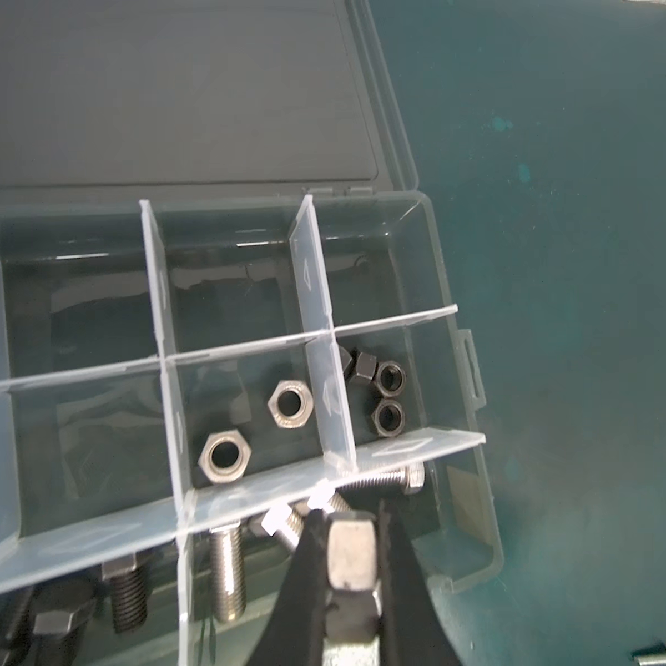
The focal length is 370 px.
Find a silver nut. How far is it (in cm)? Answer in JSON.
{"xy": [225, 456], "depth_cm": 19.8}
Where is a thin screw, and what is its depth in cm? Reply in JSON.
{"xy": [228, 565], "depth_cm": 17.7}
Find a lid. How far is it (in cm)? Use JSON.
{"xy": [91, 100], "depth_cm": 21.0}
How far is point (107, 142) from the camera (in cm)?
20.8
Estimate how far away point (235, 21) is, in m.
0.246
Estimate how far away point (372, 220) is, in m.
0.231
